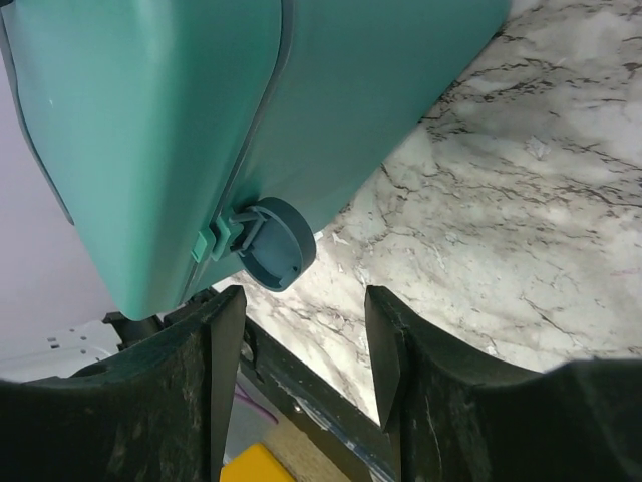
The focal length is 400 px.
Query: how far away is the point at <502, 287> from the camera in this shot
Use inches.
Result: 8.5 in
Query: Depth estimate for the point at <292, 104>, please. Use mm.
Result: 112 mm
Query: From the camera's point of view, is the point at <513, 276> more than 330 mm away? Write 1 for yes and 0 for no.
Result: 0
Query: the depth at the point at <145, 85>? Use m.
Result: 0.087 m
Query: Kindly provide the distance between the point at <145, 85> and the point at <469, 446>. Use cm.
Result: 9.3 cm
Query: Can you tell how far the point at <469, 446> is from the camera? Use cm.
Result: 5.6 cm
